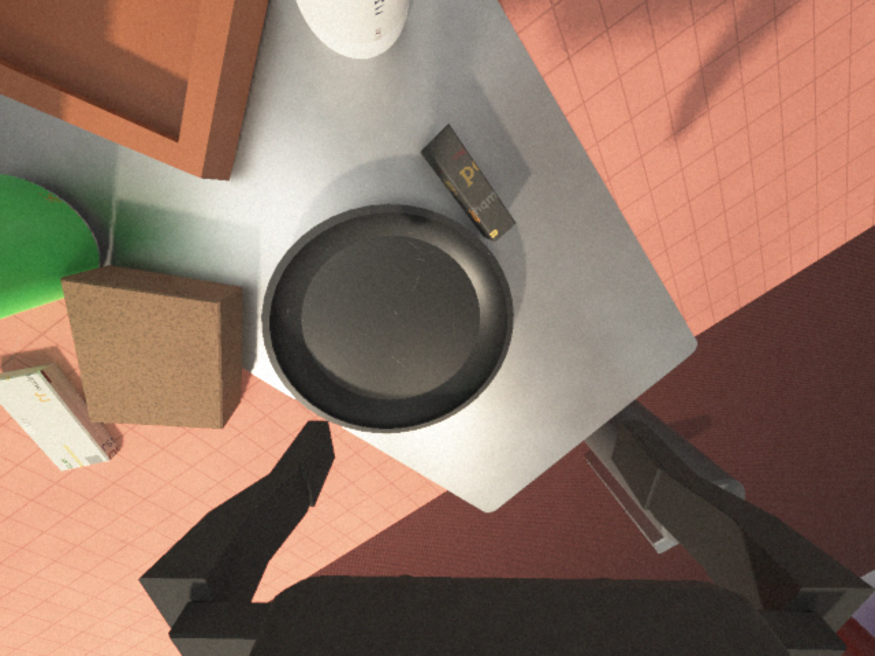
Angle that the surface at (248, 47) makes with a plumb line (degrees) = 0
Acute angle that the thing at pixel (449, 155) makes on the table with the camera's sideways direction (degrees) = 50
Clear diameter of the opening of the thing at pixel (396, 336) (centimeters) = 13
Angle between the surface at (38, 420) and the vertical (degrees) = 90
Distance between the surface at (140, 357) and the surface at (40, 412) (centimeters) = 8
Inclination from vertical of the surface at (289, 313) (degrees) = 51
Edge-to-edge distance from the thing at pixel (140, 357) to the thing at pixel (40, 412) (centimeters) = 2
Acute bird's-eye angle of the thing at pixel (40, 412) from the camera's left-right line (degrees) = 83
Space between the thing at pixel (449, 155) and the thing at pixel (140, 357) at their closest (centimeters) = 12
